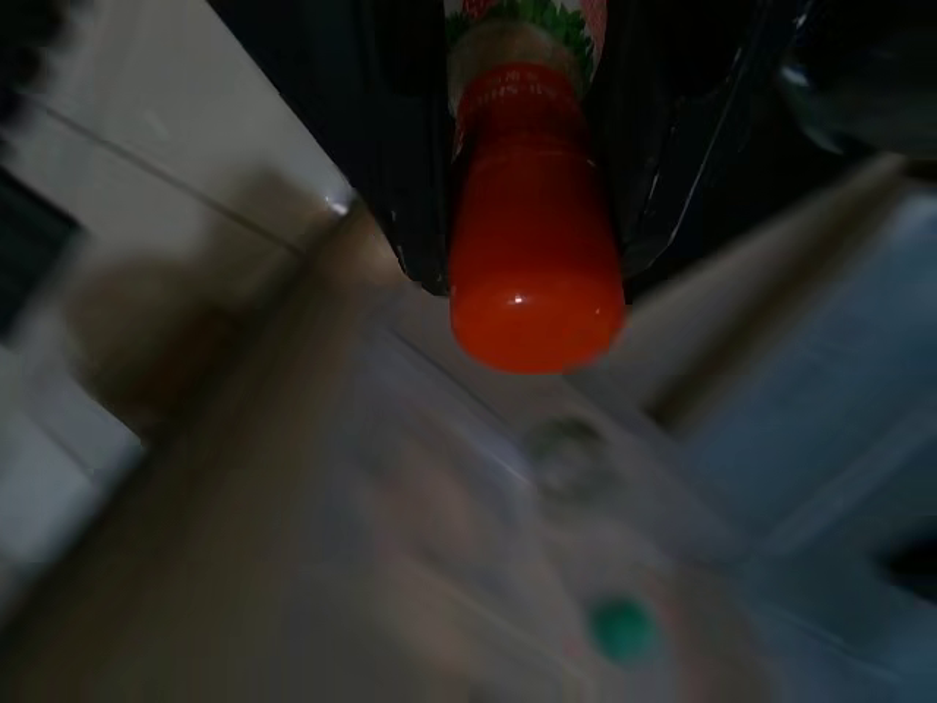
Q: What would you say the width of the orange-red cap is?
A: 0.020 meters
